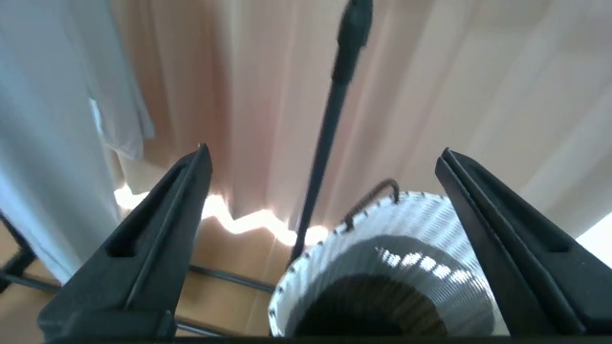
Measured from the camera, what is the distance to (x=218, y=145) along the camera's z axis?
34.57 inches

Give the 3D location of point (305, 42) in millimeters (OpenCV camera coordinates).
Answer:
(1, -278, 646)

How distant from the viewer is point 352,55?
0.345 meters

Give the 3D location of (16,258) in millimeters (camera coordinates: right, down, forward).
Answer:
(-807, 231, 859)

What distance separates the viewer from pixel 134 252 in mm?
104

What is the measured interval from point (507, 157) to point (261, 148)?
629mm

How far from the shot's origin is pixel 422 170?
82.6cm

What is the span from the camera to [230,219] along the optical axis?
103.3cm

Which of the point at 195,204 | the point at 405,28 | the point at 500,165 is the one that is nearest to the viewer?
the point at 195,204

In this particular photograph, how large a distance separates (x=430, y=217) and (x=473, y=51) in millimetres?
362

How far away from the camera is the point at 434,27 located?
1.958 feet

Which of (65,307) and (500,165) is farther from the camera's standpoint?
(500,165)

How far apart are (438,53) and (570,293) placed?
2.109 feet

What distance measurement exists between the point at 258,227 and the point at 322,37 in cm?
63.6

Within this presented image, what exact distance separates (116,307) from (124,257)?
0.072 feet

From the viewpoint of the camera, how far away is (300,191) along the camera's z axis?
941mm

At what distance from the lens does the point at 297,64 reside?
68.0 centimetres

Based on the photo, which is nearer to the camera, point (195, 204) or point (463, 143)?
point (195, 204)

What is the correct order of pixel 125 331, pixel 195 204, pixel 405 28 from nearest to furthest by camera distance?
pixel 125 331 < pixel 195 204 < pixel 405 28

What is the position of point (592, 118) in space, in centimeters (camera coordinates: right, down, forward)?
(62.8, -12.4, 67.2)

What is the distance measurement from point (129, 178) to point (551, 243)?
115.4cm

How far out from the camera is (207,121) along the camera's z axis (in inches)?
32.25

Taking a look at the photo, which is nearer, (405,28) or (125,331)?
(125,331)
